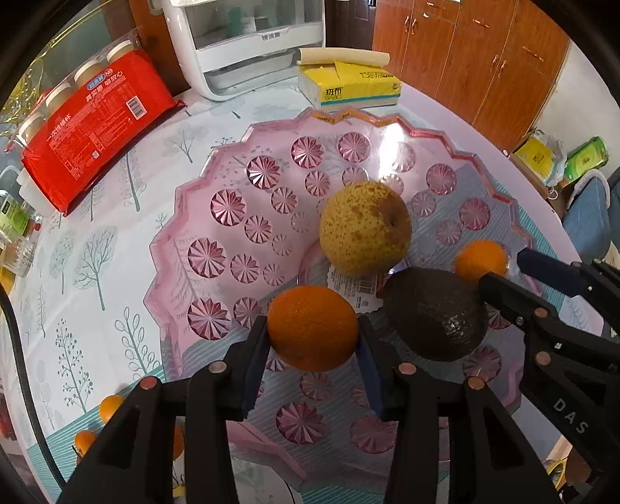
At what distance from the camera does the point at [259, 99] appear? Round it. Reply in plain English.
Seen from the camera, the point at [259, 99] lies at a depth of 0.31 metres.
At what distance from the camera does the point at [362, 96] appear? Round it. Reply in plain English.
Seen from the camera, the point at [362, 96] lies at a depth of 0.27 metres.
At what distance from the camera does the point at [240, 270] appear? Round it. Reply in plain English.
Seen from the camera, the point at [240, 270] lies at a depth of 0.17 metres.
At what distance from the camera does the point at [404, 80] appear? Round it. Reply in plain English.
Seen from the camera, the point at [404, 80] lies at a depth of 1.36 metres.
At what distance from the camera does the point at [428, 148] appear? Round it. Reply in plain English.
Seen from the camera, the point at [428, 148] lies at a depth of 0.18 metres.
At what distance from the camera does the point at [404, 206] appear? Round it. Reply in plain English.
Seen from the camera, the point at [404, 206] lies at a depth of 0.16 metres.
